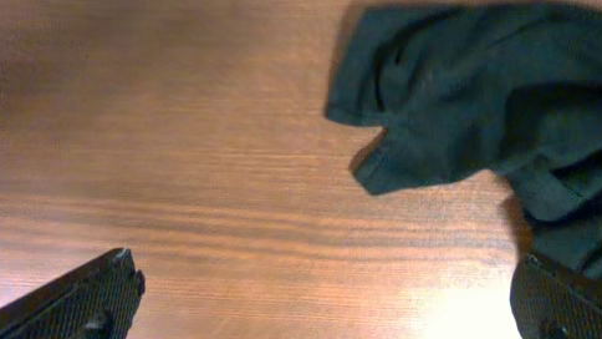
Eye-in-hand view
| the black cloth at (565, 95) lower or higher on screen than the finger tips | Higher. |
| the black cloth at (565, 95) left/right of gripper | Right. |
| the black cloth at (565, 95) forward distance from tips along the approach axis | 0.16 metres. |
